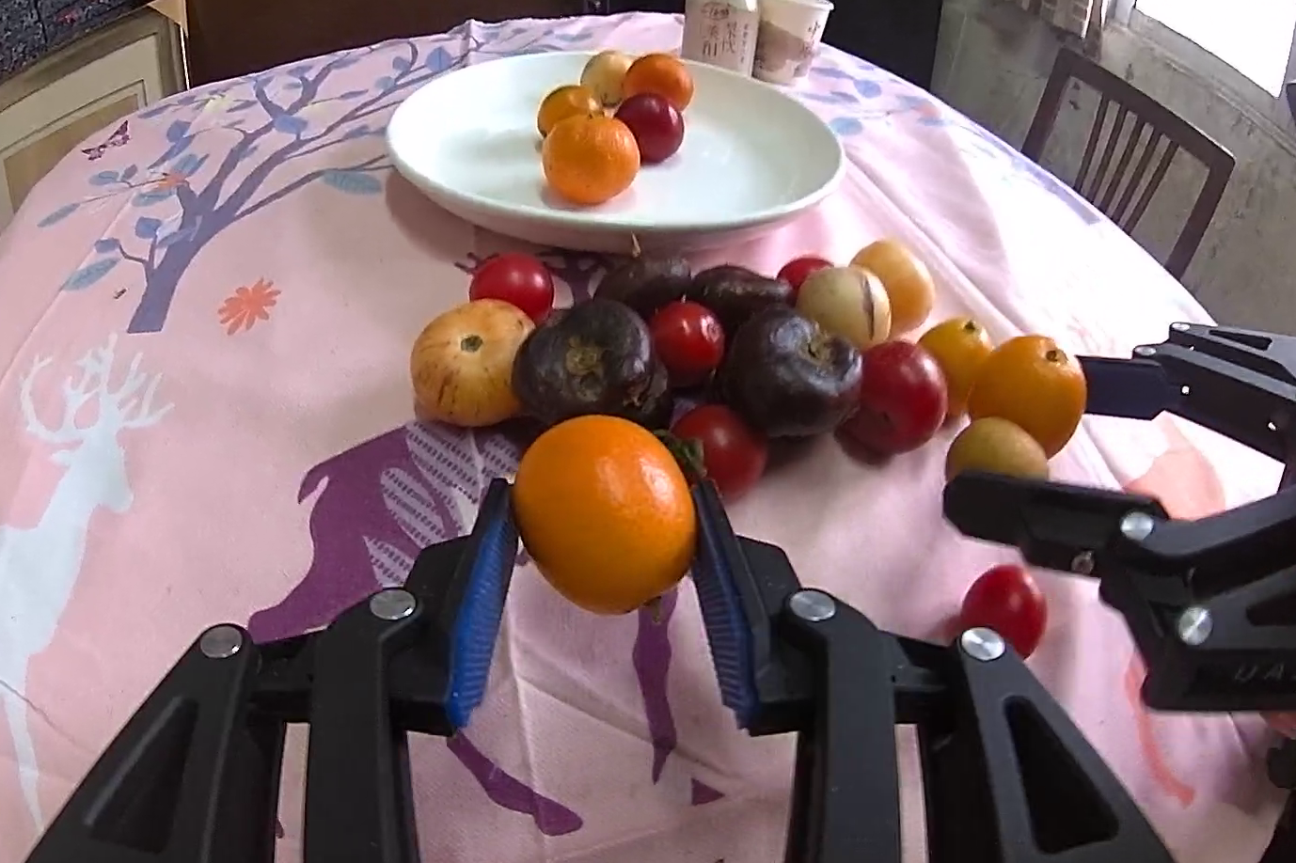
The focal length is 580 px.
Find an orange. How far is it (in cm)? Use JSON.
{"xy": [603, 527], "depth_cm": 10.0}
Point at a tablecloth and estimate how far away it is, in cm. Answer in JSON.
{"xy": [231, 393], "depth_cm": 19.2}
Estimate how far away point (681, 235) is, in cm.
22.4
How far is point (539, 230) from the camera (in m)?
0.23
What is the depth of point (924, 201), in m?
0.32
